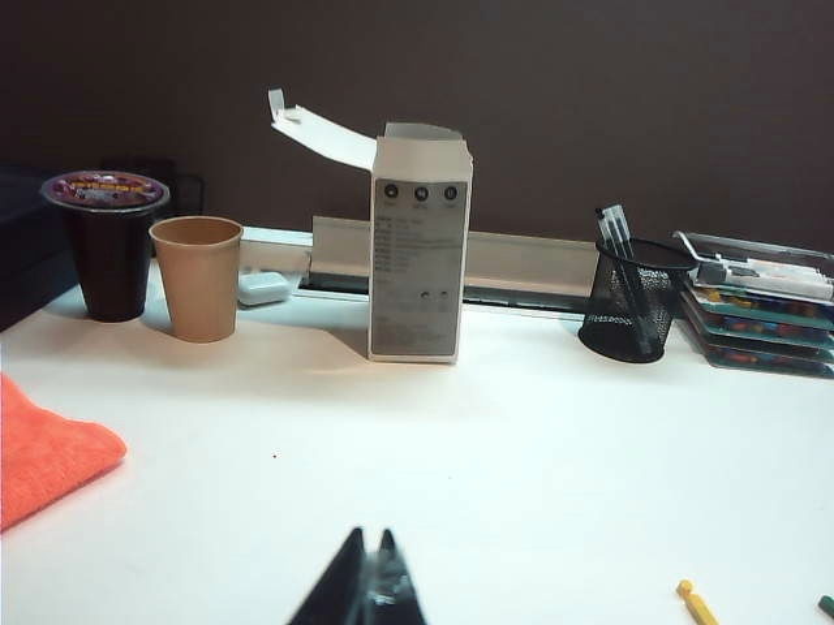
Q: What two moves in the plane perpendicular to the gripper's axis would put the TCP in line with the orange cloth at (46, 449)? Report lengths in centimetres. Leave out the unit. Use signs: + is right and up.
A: -22.3, -16.7
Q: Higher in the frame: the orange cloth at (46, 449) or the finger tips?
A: the orange cloth at (46, 449)
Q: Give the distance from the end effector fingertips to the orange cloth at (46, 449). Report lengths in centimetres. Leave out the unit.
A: 34.7
